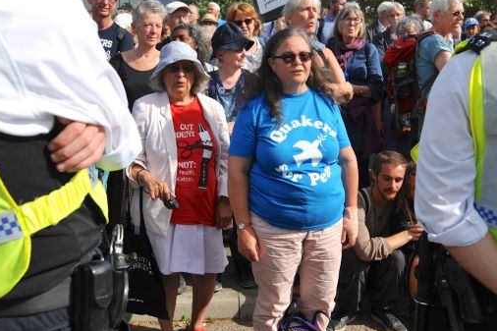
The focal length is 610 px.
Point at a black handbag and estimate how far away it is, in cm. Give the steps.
Position in the image: (143, 273)
Opposite edges: (139, 190), (150, 315)
Apparent span = √((150 - 139)² + (315 - 190)²) = 125 px
Real span ≈ 54.6 cm
Distance from the camera = focal length × real span / apparent span = 610 × 54.6 / 125 = 266.4 cm
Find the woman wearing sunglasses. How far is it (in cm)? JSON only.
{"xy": [188, 181], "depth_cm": 266.7}
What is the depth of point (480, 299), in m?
1.502
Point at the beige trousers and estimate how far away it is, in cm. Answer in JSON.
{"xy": [281, 279], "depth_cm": 239.5}
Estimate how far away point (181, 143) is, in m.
2.671
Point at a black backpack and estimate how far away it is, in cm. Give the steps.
Position in the image: (403, 82)
Opposite edges: (400, 137), (406, 36)
Apparent span = √((406 - 400)² + (137 - 36)²) = 101 px
Real span ≈ 62.8 cm
Distance from the camera = focal length × real span / apparent span = 610 × 62.8 / 101 = 379.3 cm
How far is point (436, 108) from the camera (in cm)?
148.5
